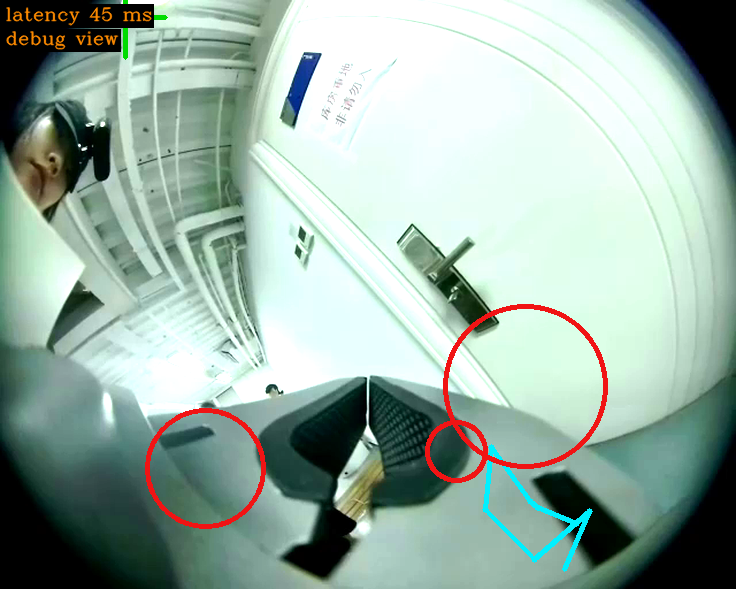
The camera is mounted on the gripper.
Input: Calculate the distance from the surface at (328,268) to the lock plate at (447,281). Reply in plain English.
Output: The direct distance between the surface at (328,268) and the lock plate at (447,281) works out to 48.6 cm.
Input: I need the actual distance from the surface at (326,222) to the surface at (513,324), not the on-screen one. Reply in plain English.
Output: The 3D distance between the surface at (326,222) and the surface at (513,324) comes to 65.0 cm.
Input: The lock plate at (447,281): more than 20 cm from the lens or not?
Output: Yes
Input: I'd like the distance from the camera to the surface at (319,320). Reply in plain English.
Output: The scene depth at the surface at (319,320) is 100.3 cm.
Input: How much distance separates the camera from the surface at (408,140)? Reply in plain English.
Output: The surface at (408,140) is at a depth of 32.1 cm.
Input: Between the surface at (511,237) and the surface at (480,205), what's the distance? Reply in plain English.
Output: The actual distance between the surface at (511,237) and the surface at (480,205) is close to 9.4 cm.
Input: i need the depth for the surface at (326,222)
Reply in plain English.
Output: The surface at (326,222) is at a depth of 58.0 cm.
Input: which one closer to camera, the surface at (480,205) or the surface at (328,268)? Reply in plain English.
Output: Between the surface at (328,268) and the surface at (480,205), the nearer to the camera turns out to be the surface at (480,205).
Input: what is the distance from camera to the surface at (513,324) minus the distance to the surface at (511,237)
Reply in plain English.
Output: The surface at (513,324) sits deeper in the scene than the surface at (511,237), by 6.7 cm.
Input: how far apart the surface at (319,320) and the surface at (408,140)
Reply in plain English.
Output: distance from the surface at (319,320) to the surface at (408,140) is roughly 94.0 cm
